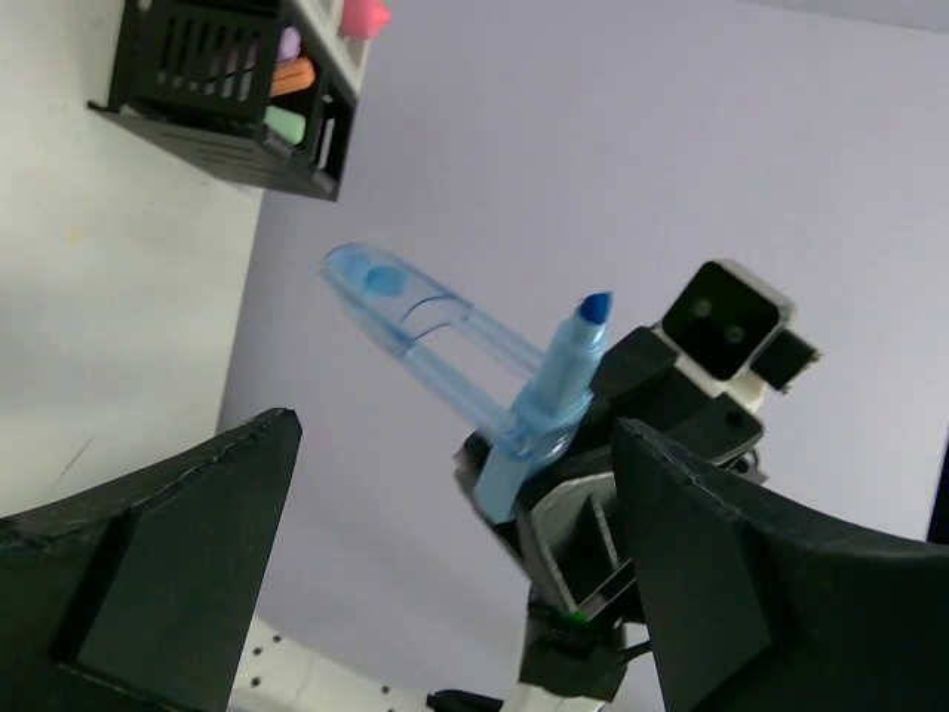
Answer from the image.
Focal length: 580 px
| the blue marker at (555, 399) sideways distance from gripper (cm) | right 2.3 |
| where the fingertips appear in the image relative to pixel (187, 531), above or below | above |
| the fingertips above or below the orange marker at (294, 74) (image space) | below |
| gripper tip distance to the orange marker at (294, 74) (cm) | 42.4 |
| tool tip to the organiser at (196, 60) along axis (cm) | 35.1 |
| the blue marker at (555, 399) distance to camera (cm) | 12.5 |
